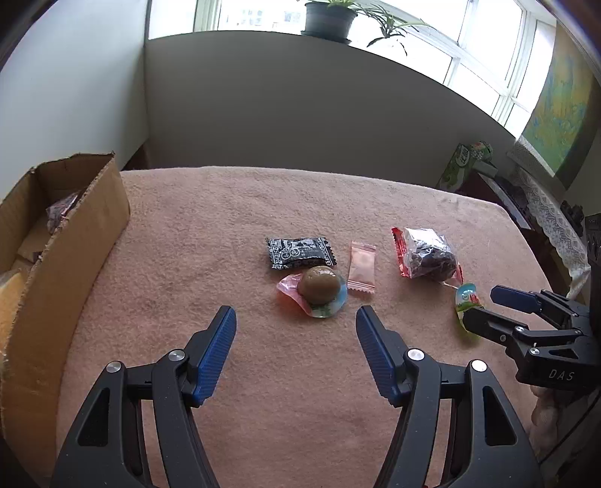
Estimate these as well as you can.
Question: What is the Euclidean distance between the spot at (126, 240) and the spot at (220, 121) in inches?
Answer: Looks like 21.6 in.

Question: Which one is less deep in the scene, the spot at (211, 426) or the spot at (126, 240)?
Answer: The closer one is the spot at (211, 426).

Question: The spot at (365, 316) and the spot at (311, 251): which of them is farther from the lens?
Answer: The spot at (311, 251) lies farther out.

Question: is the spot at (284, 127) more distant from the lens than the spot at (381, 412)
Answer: Yes.

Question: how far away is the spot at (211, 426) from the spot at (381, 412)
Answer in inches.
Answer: Best guess: 3.9 in.

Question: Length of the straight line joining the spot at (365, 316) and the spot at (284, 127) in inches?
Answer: ~25.5 in

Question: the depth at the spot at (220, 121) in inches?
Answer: Approximately 22.3 in.

